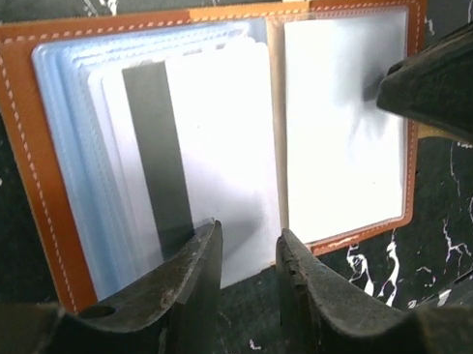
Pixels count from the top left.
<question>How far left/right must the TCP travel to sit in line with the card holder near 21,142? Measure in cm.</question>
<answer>6.3 cm to the left.</answer>
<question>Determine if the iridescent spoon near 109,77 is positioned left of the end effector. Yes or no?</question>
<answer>Not found.</answer>
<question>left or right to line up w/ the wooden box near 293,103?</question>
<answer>No wooden box in this image.</answer>
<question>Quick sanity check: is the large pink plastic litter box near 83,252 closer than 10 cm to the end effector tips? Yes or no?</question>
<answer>Not in frame.</answer>
